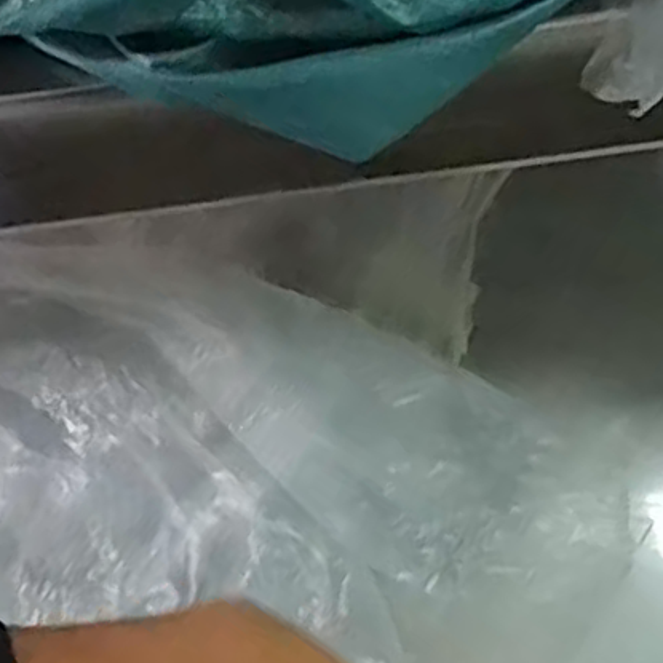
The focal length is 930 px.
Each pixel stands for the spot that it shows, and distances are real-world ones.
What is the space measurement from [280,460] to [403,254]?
27.5cm

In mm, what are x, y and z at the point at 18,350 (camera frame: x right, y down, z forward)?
(-322, 19, 948)

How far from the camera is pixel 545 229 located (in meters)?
1.663

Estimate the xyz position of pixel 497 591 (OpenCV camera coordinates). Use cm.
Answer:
(16.7, 26.1, 100.1)

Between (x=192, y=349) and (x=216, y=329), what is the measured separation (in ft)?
0.099

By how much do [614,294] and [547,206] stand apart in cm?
19.8

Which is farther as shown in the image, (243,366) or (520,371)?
(520,371)

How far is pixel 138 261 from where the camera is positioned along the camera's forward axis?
0.941 metres

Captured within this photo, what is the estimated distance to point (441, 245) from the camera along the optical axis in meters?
1.069

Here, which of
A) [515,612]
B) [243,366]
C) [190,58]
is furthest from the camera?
[515,612]

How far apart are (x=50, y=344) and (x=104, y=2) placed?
1.712 ft

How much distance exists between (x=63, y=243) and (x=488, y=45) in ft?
1.716

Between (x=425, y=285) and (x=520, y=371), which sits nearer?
(x=425, y=285)

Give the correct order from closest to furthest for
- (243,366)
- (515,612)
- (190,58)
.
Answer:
(190,58) < (243,366) < (515,612)

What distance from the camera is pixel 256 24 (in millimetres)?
512

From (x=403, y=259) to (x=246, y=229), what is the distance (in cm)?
18.6

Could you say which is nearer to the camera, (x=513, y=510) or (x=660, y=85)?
(x=660, y=85)

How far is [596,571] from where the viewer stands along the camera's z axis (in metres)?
1.046

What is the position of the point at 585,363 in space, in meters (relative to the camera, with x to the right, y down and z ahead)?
(0.452, 0.052, 1.718)

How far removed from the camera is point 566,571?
3.359 ft

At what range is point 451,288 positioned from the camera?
3.600 ft

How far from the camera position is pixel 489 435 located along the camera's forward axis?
971mm

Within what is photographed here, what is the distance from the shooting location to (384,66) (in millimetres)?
530
